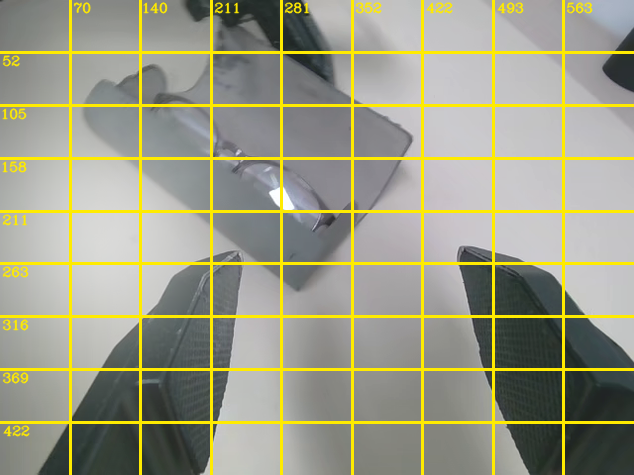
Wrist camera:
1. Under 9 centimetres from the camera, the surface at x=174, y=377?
yep
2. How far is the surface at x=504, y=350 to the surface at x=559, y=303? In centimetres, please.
about 1.5 centimetres
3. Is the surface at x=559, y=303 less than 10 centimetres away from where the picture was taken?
yep
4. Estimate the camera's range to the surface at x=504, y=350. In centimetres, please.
about 7.8 centimetres
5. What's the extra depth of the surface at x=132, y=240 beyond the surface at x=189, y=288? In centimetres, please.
about 12.2 centimetres
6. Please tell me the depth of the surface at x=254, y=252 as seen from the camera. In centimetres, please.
about 19.9 centimetres
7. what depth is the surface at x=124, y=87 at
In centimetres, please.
about 21.8 centimetres
